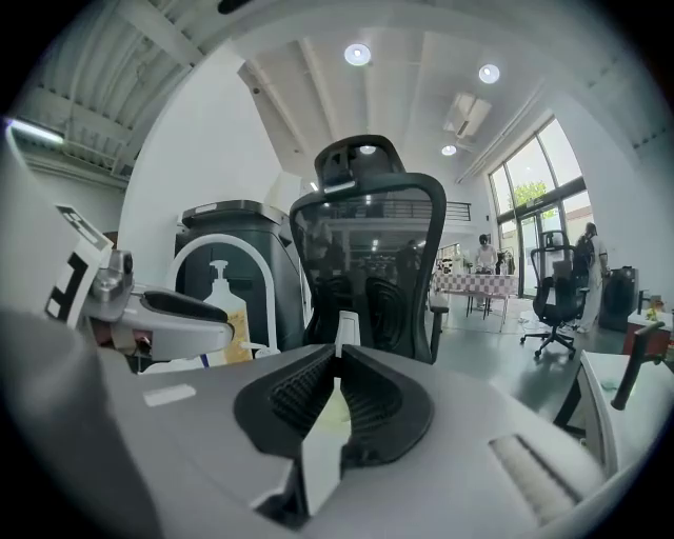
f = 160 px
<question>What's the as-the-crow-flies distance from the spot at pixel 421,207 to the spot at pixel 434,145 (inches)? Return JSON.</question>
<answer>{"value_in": 247.1}</answer>
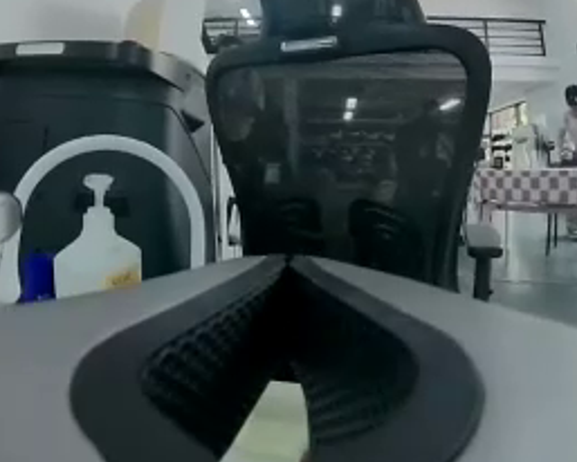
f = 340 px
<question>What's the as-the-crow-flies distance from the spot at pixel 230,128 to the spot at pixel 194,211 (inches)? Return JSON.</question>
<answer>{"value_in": 11.8}</answer>
